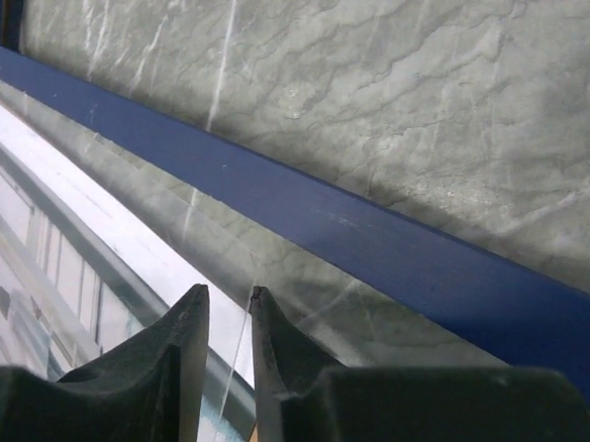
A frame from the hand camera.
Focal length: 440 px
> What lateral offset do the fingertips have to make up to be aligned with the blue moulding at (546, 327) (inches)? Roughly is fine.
3 in to the right
